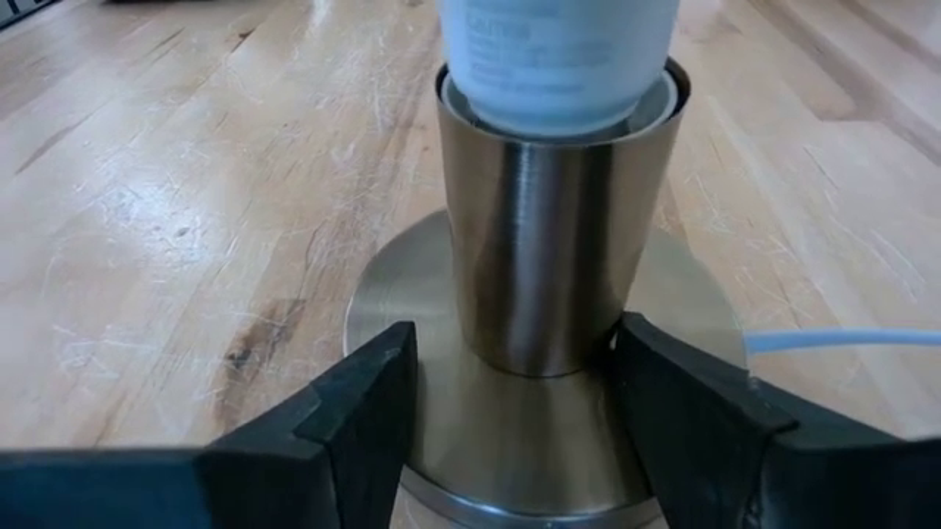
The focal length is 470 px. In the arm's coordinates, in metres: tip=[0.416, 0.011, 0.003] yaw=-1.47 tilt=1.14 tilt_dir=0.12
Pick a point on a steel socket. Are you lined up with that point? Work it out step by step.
Steel socket: pixel (556, 234)
Going straight down, the gripper lands at: (513, 345)
Gap right in the image ≈ 0.006 m
Gap up in the image ≈ -0.004 m
Image right, in the arm's axes = (cos(yaw), sin(yaw)) = (cos(-1.47), sin(-1.47)) = (0.101, -0.995)
Image up, in the arm's axes = (-sin(yaw), cos(yaw)) = (0.995, 0.101)
Move = gap right × image right + gap up × image up = 0.006 × (0.101, -0.995) + (-0.004) × (0.995, 0.101) = (-0.003, -0.006) m
Target = tip + move = (0.416, 0.011) + (-0.003, -0.006) = (0.413, 0.005) m
Distance to move = √((-0.003)² + (-0.006)²) = 0.007 m
Lined up (within 0.02 m)? 0.007 < 0.02, so yes
